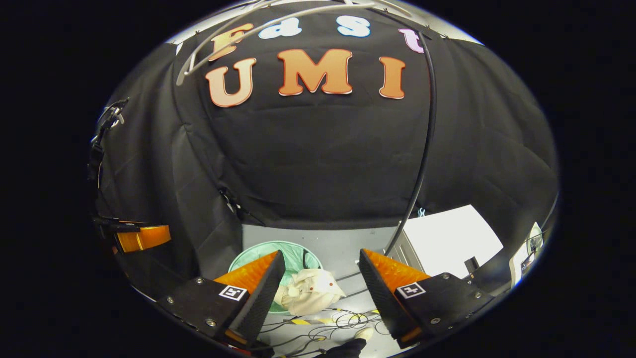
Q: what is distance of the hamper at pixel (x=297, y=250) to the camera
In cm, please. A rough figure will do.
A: 62 cm
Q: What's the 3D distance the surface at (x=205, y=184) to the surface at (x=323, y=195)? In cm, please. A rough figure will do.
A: 79 cm
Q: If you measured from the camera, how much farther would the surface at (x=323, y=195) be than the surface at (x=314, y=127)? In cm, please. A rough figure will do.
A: 24 cm
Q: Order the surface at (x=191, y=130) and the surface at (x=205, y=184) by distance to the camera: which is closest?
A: the surface at (x=191, y=130)
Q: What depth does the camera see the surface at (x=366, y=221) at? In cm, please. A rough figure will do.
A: 116 cm
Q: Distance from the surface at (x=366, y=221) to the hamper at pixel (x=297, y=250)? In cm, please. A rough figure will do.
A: 70 cm
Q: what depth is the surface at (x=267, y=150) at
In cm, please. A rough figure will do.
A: 85 cm
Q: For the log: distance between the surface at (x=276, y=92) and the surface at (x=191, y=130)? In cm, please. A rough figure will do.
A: 57 cm
